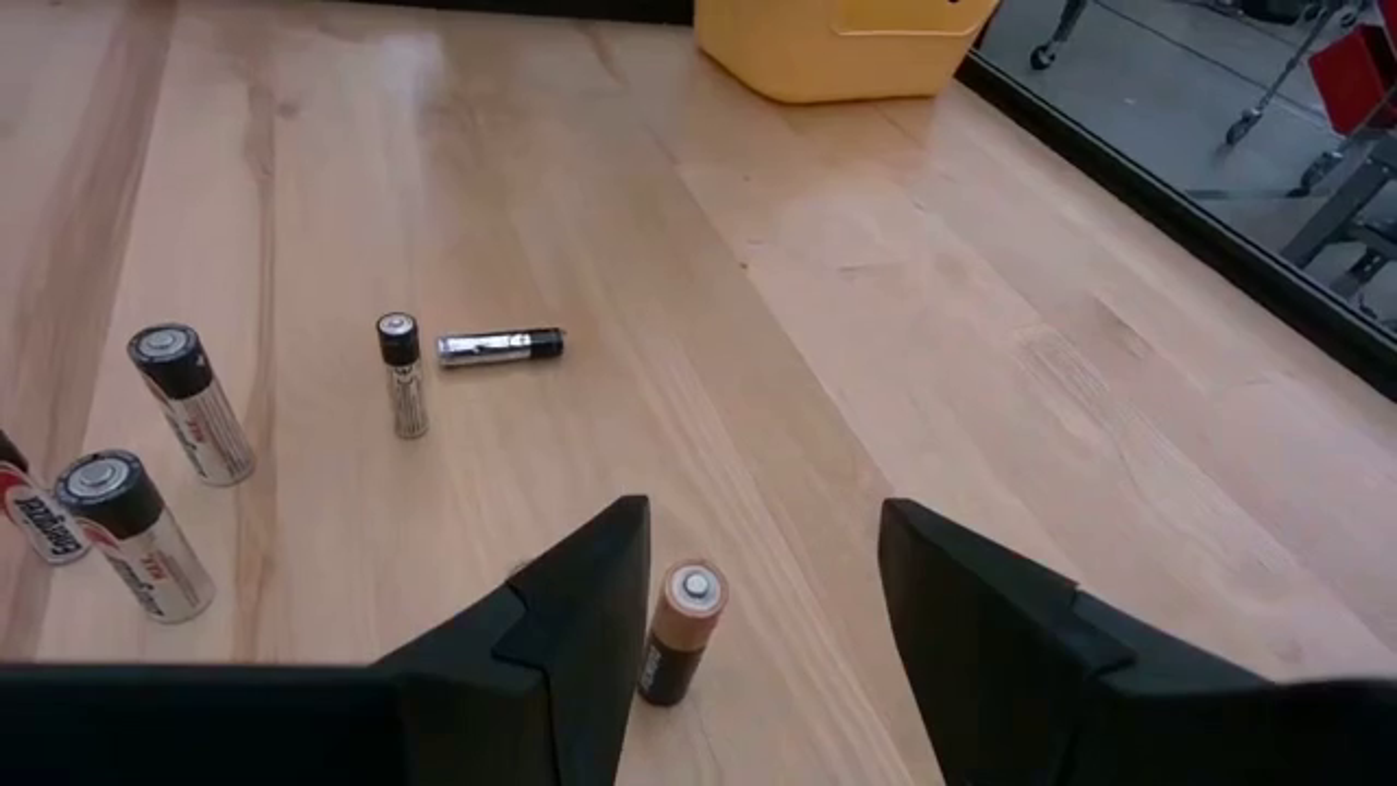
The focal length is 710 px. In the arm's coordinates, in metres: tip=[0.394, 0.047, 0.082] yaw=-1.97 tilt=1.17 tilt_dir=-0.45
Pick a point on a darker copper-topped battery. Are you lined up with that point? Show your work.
Darker copper-topped battery: at (682, 634)
Spot straight below the gripper: (697, 746)
Error right in the picture ~ -0.008 m
Error up in the picture ~ 0.009 m
Picture right, in the arm's axes = (cos(yaw), sin(yaw)) = (cos(-1.97), sin(-1.97)) = (-0.389, -0.921)
Picture up, in the arm's axes = (-sin(yaw), cos(yaw)) = (0.921, -0.389)
Move = error right * picture right + error up * picture up = -0.008 * (-0.389, -0.921) + 0.009 * (0.921, -0.389) = (0.011, 0.004) m
New position = tip + move = (0.394, 0.047) + (0.011, 0.004) = (0.405, 0.051) m
Distance to move = sqrt(0.011**2 + 0.004**2) = 0.012 m
Lined up (within 0.02 m)? 0.012 < 0.02, so yes
